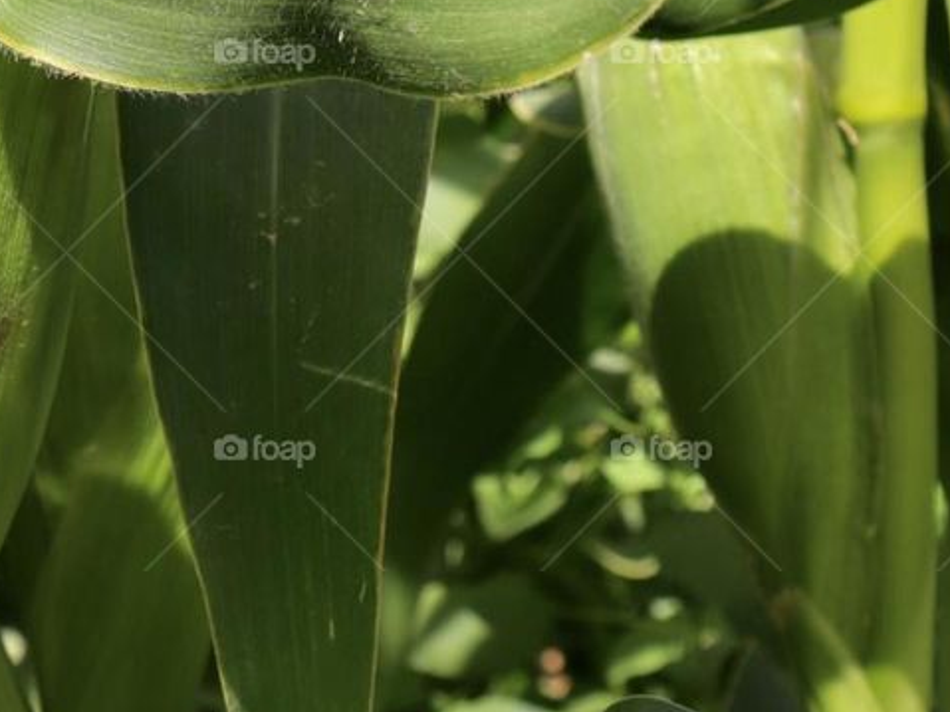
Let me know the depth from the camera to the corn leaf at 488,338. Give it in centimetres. 77.4 cm.
